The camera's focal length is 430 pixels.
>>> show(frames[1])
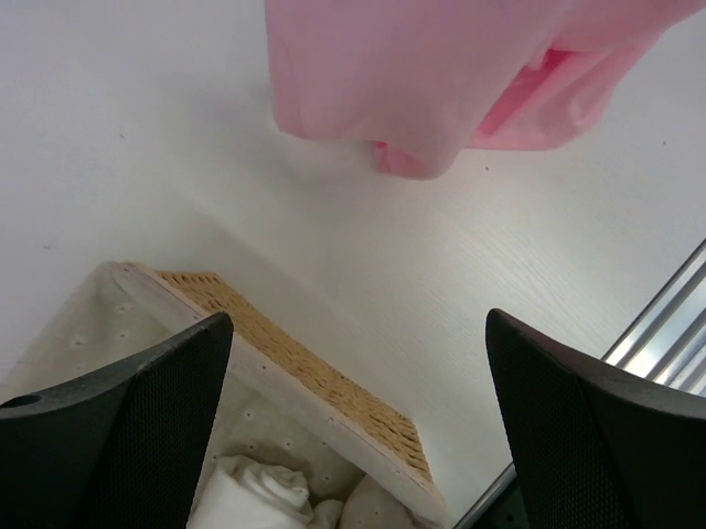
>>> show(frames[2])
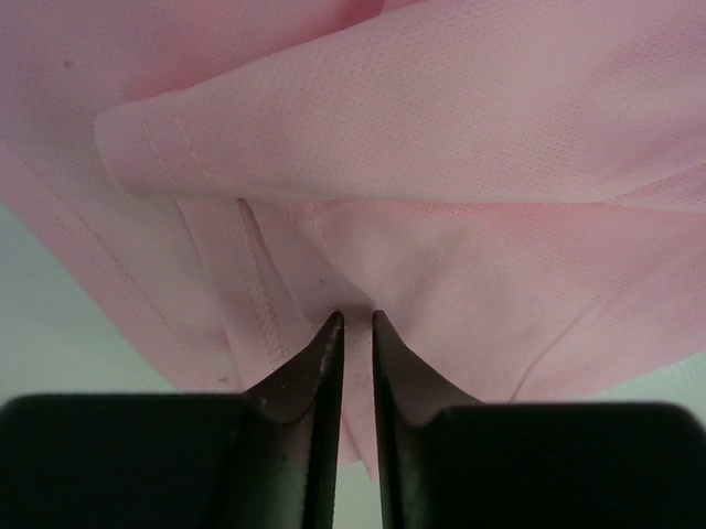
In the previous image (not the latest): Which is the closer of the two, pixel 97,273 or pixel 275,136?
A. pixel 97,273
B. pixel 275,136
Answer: A
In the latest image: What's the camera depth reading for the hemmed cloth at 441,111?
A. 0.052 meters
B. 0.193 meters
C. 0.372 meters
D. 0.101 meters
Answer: D
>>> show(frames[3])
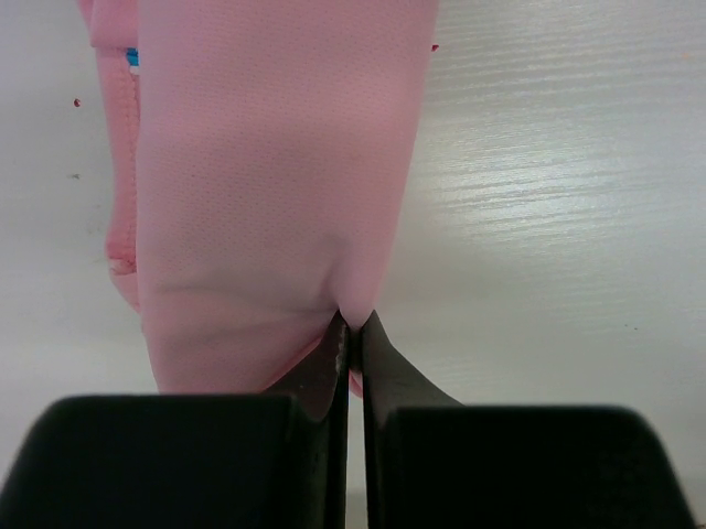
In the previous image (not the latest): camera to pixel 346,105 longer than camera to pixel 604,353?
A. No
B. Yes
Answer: A
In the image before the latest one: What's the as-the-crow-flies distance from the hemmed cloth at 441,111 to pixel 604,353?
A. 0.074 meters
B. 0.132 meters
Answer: B
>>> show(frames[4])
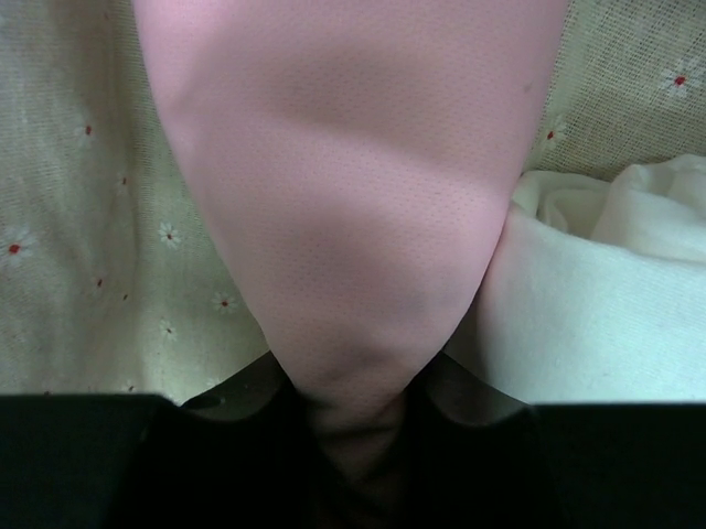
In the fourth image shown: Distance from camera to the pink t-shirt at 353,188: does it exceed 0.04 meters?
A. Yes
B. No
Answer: A
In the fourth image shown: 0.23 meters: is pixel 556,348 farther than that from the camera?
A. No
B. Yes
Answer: A
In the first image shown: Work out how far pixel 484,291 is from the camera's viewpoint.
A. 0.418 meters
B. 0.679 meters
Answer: A
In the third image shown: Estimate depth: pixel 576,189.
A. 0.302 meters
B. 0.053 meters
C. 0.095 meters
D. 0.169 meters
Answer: D
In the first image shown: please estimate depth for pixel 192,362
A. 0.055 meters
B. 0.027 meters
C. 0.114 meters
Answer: C
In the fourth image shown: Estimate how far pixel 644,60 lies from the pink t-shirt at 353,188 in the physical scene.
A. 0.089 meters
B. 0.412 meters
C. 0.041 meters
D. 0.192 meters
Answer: A
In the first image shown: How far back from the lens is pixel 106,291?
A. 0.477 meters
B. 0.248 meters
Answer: B
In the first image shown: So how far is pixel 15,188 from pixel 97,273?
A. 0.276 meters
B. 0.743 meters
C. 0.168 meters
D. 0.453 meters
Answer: A
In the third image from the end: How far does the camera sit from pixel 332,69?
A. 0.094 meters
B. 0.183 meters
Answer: A
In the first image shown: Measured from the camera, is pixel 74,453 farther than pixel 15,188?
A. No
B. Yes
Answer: A
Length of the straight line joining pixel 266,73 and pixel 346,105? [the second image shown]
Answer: 0.019 meters
